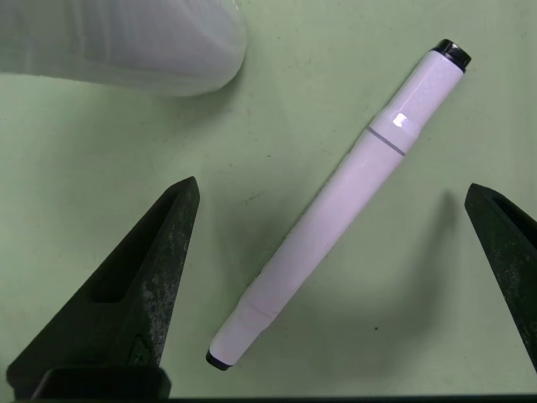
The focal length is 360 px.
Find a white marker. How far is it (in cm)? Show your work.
Location: (335, 205)
Opposite edges: (214, 365), (458, 47)
Size in the image = sqrt((458 - 214)**2 + (365 - 47)**2) = 401 px
Actual size ~ 15.1 cm
Distance = focal length * actual size / size in the image = 360 * 15.1 / 401 = 13.6 cm
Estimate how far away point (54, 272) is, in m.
0.162
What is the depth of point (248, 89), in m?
0.133
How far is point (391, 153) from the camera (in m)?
0.122
